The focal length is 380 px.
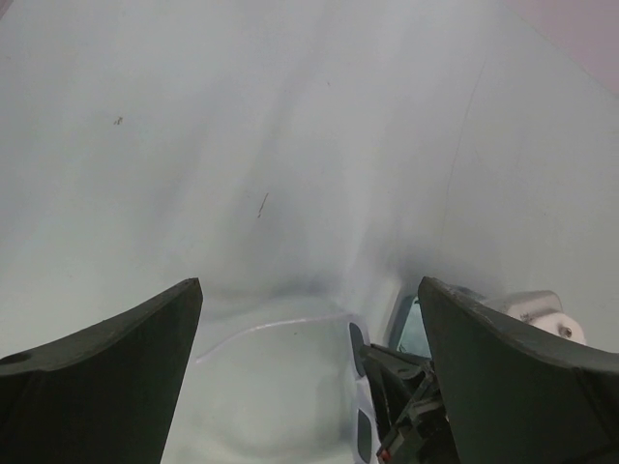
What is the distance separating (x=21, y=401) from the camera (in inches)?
2.31

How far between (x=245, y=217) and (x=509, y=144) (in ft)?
1.14

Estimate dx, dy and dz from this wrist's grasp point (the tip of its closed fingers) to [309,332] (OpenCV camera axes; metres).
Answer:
(-0.002, 0.074, 0.206)

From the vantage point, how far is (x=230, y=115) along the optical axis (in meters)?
0.34

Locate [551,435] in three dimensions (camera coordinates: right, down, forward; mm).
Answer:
(44, 37, 68)

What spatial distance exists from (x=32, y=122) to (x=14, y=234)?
0.282ft

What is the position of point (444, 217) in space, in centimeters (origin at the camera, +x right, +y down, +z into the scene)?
(14.8, -2.0, 42.5)

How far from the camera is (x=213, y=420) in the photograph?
31.8 cm

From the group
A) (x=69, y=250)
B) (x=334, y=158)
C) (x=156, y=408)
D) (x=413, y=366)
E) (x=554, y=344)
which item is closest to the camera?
(x=554, y=344)

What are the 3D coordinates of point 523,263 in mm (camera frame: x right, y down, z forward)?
(261, 35, 464)

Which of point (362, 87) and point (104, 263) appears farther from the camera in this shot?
point (362, 87)

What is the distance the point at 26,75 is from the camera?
284mm

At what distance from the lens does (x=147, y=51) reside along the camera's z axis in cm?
31.8

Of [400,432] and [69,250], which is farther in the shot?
[69,250]

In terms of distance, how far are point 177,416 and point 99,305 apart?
0.361 feet

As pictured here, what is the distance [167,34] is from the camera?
1.069 feet

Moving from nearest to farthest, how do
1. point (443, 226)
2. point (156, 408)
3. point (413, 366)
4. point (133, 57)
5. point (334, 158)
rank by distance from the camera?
point (156, 408)
point (413, 366)
point (133, 57)
point (334, 158)
point (443, 226)

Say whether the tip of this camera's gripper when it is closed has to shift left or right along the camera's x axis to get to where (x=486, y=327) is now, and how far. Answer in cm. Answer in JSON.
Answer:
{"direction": "right", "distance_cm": 4.5}

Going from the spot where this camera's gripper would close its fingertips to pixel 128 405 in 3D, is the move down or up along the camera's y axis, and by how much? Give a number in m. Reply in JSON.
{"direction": "down", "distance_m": 0.024}

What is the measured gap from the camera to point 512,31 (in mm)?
490

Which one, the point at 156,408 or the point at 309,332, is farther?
the point at 309,332

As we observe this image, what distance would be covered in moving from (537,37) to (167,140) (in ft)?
1.65

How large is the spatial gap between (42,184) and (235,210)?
0.484ft

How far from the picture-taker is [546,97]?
1.656ft

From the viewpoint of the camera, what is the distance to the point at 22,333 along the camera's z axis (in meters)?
0.27

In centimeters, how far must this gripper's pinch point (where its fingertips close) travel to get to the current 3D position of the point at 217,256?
19.8

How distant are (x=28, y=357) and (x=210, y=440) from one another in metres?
0.28
